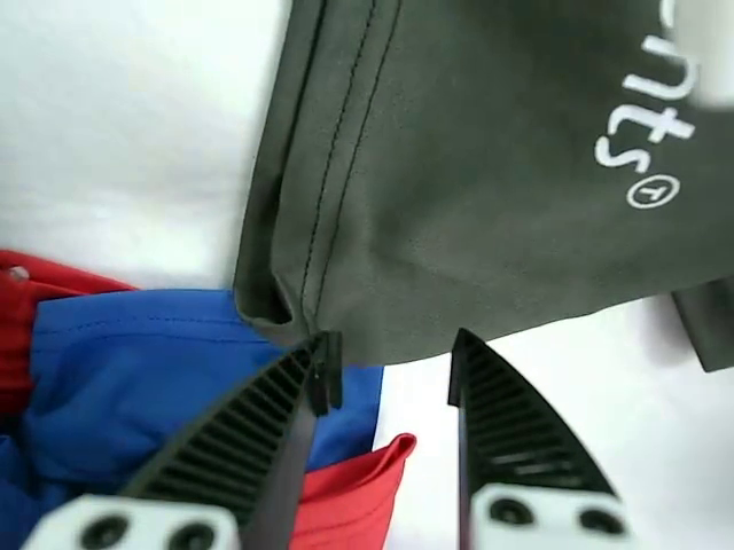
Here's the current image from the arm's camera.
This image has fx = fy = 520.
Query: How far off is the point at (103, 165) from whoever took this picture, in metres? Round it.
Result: roughly 0.15 m
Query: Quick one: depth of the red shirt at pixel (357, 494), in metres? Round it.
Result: roughly 0.16 m
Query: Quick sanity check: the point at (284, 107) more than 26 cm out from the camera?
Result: no
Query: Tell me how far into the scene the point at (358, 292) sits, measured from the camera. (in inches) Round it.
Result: roughly 7 in
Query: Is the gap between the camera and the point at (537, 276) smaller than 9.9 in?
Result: yes
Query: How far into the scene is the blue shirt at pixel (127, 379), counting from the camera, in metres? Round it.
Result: roughly 0.17 m
